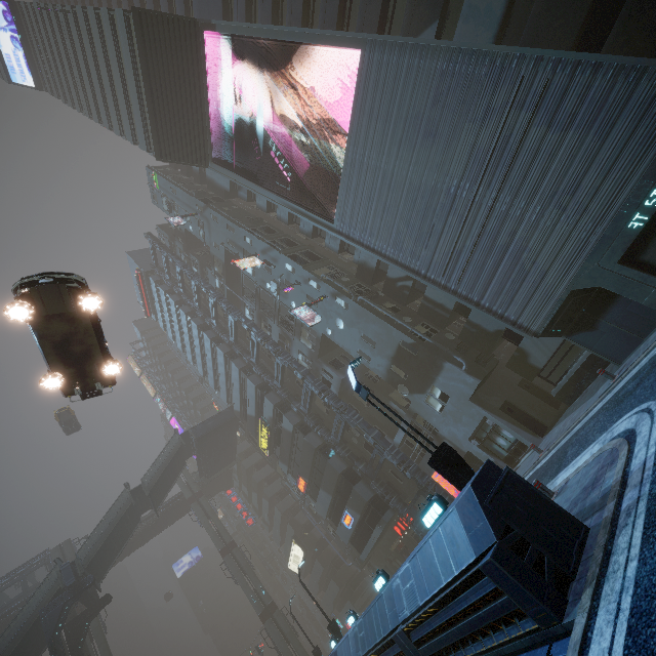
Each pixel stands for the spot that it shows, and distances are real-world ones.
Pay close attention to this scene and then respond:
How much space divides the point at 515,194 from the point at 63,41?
154 feet

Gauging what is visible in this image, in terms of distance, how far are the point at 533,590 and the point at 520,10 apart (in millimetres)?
19441

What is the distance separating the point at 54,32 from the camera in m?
34.5

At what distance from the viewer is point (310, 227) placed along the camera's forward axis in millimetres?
25859

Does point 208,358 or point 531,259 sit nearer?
point 531,259

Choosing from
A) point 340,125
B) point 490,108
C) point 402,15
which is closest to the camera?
point 490,108

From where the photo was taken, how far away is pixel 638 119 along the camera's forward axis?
385 inches

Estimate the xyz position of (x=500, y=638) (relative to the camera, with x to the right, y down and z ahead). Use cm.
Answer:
(325, 583, 617)

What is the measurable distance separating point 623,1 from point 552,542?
1732cm

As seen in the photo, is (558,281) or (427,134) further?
(427,134)

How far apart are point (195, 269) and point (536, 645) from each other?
4321 centimetres

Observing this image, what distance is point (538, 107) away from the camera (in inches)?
444

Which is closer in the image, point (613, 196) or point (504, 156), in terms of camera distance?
point (613, 196)

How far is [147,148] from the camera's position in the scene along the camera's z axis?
28078 millimetres

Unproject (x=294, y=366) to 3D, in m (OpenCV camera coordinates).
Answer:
(-2.92, 3.37, 28.80)

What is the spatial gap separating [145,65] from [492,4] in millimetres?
22917

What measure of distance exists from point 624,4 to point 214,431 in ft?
145

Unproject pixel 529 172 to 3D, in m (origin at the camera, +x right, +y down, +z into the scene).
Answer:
(7.44, -5.74, 12.12)

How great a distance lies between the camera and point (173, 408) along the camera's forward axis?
65438 mm

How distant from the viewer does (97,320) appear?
10.4 meters

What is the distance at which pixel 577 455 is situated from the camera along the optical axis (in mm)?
10141

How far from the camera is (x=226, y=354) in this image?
3659 centimetres

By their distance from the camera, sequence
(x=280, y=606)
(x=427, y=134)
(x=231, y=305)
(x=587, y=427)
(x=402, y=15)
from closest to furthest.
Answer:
1. (x=587, y=427)
2. (x=427, y=134)
3. (x=402, y=15)
4. (x=231, y=305)
5. (x=280, y=606)
